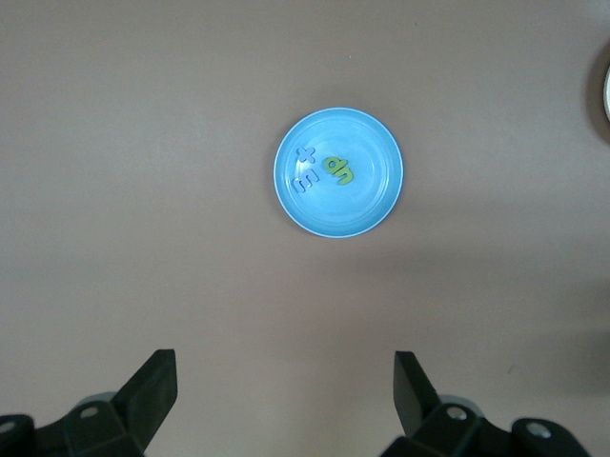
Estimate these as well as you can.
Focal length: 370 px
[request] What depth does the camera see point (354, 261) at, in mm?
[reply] 621 mm.
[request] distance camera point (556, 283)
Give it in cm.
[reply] 62.7 cm.
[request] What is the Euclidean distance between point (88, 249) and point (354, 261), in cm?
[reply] 44.8 cm.
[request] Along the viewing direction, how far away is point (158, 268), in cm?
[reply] 62.3 cm.
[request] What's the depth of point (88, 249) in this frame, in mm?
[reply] 617 mm.
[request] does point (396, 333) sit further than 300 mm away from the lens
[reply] Yes.
